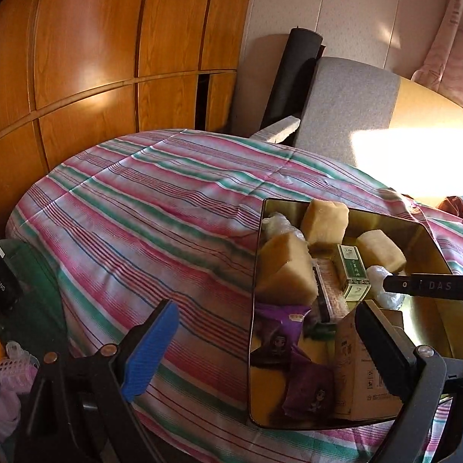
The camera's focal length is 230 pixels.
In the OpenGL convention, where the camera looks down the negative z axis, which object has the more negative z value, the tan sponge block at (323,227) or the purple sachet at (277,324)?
the tan sponge block

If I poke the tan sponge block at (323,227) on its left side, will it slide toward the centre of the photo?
no

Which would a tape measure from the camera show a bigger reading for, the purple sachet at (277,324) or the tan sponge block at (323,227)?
the tan sponge block

